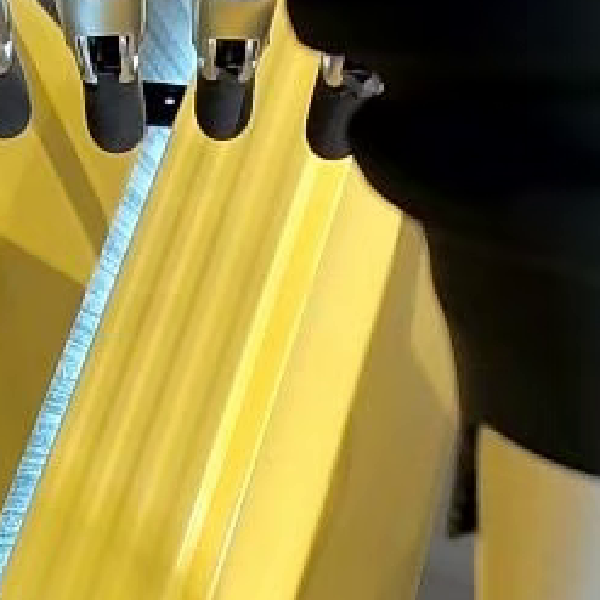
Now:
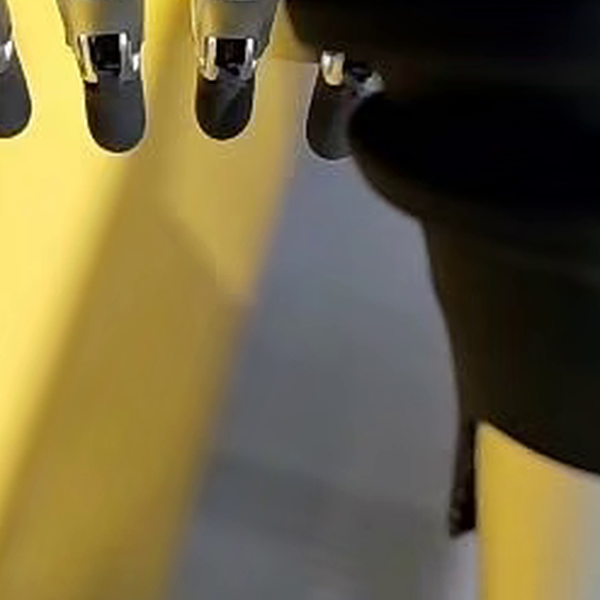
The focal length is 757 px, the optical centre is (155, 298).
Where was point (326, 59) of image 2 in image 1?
on the gripper
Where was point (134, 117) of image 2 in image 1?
on the gripper
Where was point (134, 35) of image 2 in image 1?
on the gripper
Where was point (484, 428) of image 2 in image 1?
on the gripper
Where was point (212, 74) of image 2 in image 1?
on the gripper
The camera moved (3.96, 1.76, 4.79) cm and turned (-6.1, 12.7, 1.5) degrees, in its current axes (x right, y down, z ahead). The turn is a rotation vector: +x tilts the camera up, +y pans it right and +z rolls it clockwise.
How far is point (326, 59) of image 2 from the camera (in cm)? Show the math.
Match in image 1: it moves with the camera, so can't triangulate
Estimated depth ~ 15.5 cm
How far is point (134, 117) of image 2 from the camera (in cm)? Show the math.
Match in image 1: it moves with the camera, so can't triangulate
Estimated depth ~ 17.5 cm
